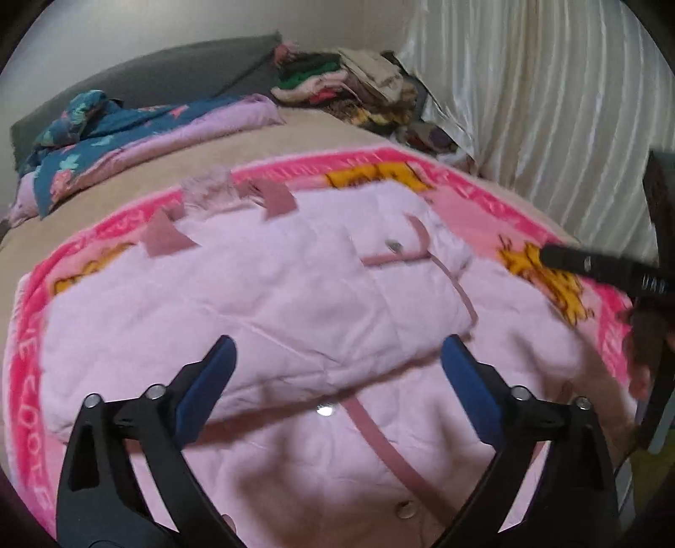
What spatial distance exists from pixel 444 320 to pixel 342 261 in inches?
3.92

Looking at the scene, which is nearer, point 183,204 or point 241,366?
point 241,366

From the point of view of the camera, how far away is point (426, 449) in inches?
5.47

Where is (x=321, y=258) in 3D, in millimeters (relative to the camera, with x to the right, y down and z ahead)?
(-14, -8, 225)

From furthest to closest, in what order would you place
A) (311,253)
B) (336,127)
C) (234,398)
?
1. (336,127)
2. (311,253)
3. (234,398)

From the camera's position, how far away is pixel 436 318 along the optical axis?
192 millimetres

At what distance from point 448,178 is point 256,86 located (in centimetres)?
165.6

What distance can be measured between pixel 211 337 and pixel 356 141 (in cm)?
81.9

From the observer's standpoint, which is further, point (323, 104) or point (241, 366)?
point (323, 104)

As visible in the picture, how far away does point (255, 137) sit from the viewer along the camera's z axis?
0.874 m

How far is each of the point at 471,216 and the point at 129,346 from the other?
1.686 ft

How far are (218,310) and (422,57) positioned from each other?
2.087 m

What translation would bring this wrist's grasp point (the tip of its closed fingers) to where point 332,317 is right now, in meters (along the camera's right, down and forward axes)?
(-0.003, 0.001, 0.055)

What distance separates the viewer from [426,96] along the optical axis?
5.016 feet

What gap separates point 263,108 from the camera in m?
0.993

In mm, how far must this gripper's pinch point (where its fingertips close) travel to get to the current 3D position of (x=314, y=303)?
64

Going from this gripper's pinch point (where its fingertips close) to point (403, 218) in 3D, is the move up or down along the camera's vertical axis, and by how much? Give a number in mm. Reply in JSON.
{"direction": "up", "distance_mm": 89}

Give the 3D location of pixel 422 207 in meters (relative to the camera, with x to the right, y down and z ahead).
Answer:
(0.114, -0.081, 0.331)

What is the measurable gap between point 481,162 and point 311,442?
1790 millimetres

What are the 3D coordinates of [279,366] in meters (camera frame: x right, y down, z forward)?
(-0.036, 0.061, 0.149)

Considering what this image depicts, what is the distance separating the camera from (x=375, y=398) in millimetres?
173

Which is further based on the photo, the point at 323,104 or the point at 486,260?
the point at 323,104

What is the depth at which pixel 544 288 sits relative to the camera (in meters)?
0.281

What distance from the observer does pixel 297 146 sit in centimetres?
75.9

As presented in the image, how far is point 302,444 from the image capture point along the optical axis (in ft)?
0.472

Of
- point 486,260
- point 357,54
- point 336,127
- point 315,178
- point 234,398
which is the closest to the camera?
point 234,398

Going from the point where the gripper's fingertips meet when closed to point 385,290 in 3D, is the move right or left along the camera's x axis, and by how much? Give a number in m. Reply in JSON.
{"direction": "right", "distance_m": 0.039}
